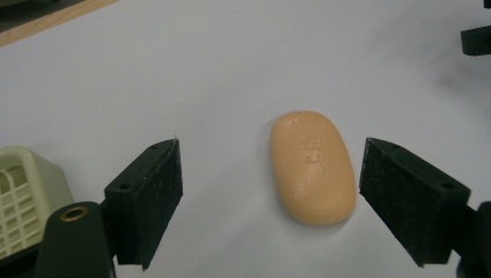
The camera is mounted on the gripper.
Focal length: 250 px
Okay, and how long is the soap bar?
roughly 8.9cm
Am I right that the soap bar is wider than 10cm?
no
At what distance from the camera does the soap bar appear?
roughly 17.4cm
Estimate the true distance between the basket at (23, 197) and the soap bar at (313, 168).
roughly 20.2cm
